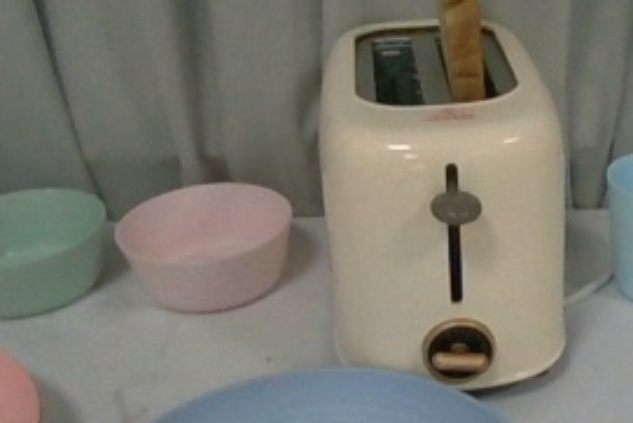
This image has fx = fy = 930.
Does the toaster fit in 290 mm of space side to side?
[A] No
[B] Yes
[B] Yes
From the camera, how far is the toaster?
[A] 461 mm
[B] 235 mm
[A] 461 mm
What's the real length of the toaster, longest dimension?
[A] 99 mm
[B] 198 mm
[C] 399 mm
[B] 198 mm
